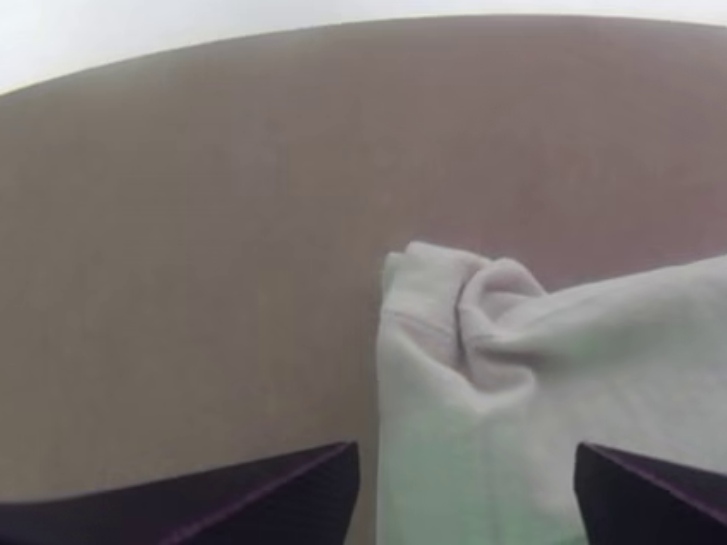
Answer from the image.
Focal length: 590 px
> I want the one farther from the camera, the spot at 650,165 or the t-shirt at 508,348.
The spot at 650,165
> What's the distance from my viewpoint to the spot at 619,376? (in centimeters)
About 13.3 cm
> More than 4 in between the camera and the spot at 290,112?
Yes
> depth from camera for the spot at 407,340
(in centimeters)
About 13.4 cm
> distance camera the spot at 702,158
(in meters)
About 0.166 m
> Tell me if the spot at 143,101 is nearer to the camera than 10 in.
Yes
